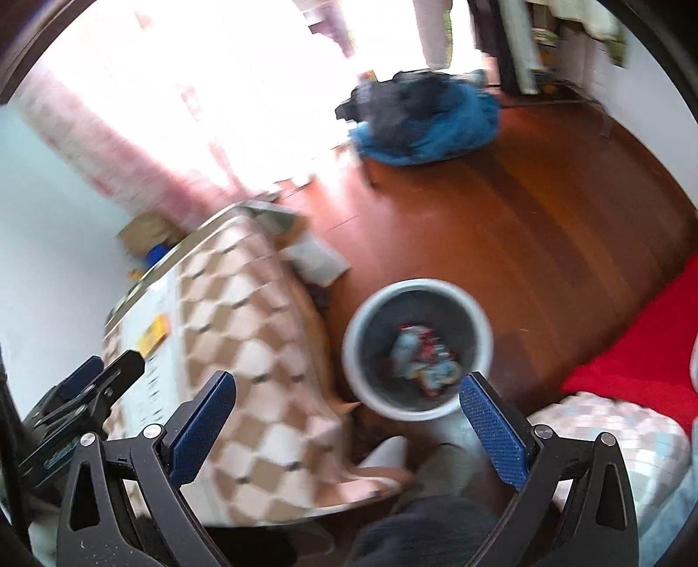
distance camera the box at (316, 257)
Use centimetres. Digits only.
76.4
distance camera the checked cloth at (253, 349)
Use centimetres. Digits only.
34.7
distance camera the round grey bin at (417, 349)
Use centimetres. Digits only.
58.7
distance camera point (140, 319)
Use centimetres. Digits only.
48.0
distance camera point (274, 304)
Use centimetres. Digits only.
43.2
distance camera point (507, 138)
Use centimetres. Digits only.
87.0
